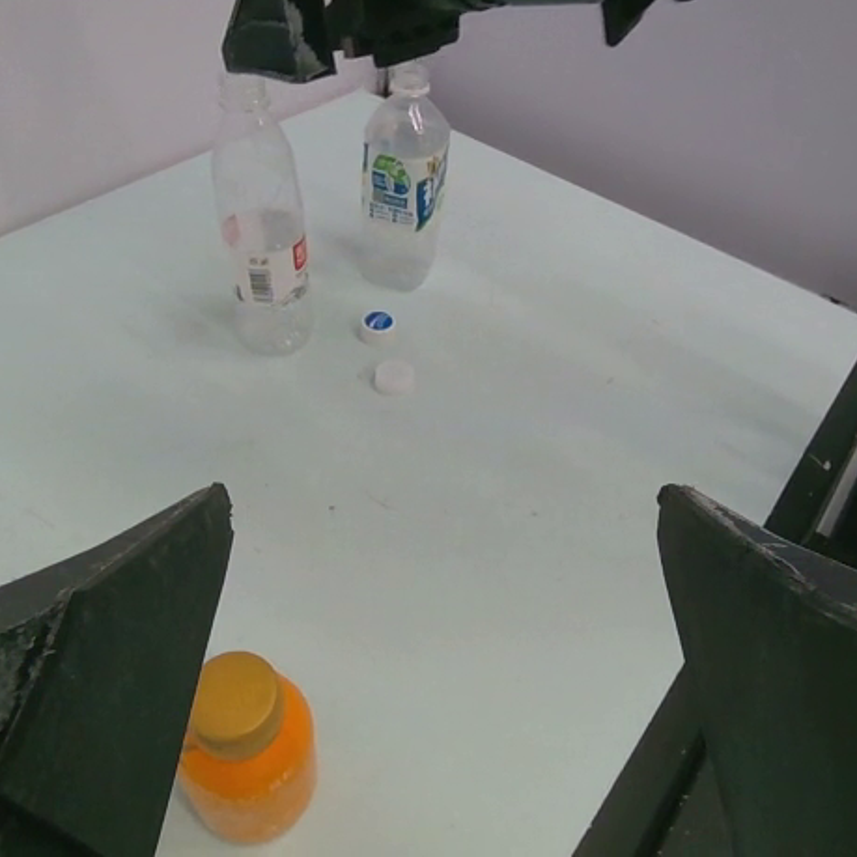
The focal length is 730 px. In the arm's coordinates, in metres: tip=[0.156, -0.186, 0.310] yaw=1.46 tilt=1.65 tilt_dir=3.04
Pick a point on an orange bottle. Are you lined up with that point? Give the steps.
Orange bottle: pixel (247, 764)
Spot straight below the gripper: below the image
Error right in the image: about -0.067 m
Error up in the image: about 0.019 m
Image right, in the arm's axes = (cos(yaw), sin(yaw)) = (cos(1.46), sin(1.46)) = (0.111, 0.994)
Image up, in the arm's axes = (-sin(yaw), cos(yaw)) = (-0.994, 0.111)
Move = error right * image right + error up * image up = -0.067 * (0.111, 0.994) + 0.019 * (-0.994, 0.111) = (-0.026, -0.064) m
Target = tip + move = (0.156, -0.186) + (-0.026, -0.064) = (0.130, -0.250) m
Distance to move = sqrt((-0.026)^2 + (-0.064)^2) = 0.069 m
Lined up (within 0.02 m)? 0.069 >= 0.02, so no
